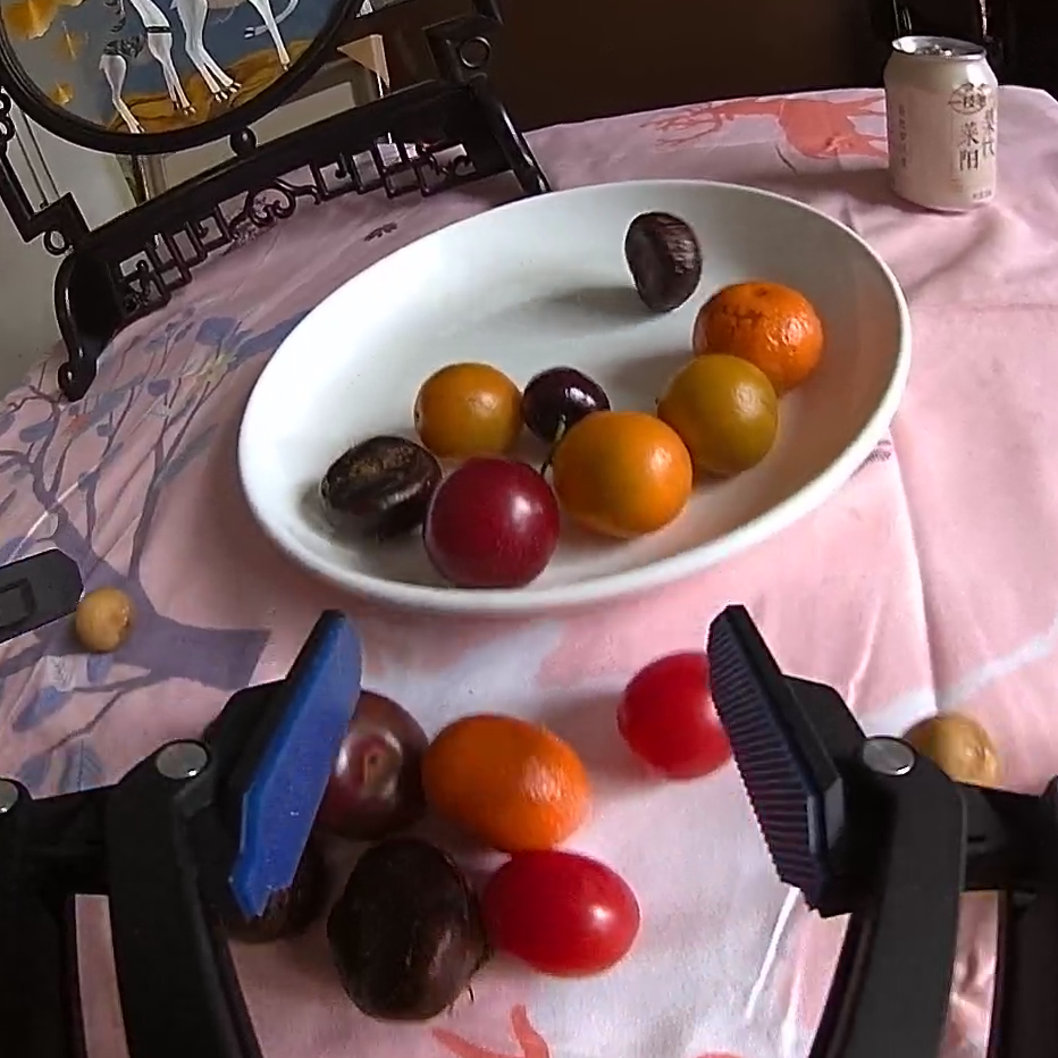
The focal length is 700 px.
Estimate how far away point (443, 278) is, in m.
0.344
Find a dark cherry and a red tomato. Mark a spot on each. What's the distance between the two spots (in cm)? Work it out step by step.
Dark cherry: at (494, 514), depth ≈ 18.1 cm
Red tomato: at (563, 914), depth ≈ 11.5 cm
Difference in the image plane ≈ 7.6 cm
Depth difference = 18.1 - 11.5 = 6.6 cm
Total distance = √(difference in the image plane² + depth difference²) = √(7.6² + 6.6²) = 10.1 cm
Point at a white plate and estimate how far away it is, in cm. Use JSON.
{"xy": [526, 288], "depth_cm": 33.7}
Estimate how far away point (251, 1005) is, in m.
0.124
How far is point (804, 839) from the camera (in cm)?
6.8
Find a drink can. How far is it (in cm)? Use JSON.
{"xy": [942, 84], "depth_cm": 27.4}
